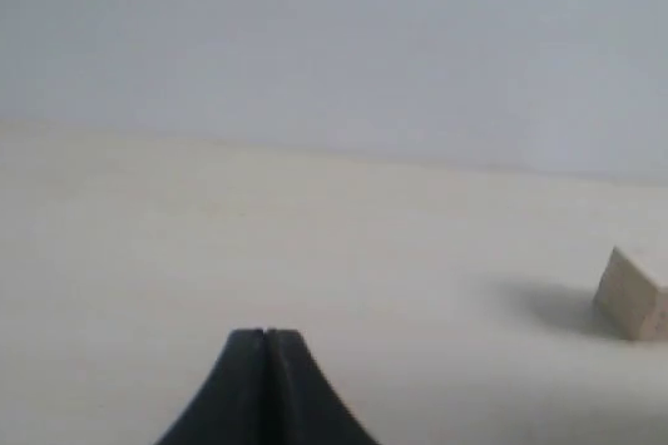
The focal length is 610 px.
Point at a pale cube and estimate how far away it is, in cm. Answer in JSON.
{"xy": [633, 296], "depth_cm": 45.8}
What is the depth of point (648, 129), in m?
0.653
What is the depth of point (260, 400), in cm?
9.2
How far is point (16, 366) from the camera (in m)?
0.386
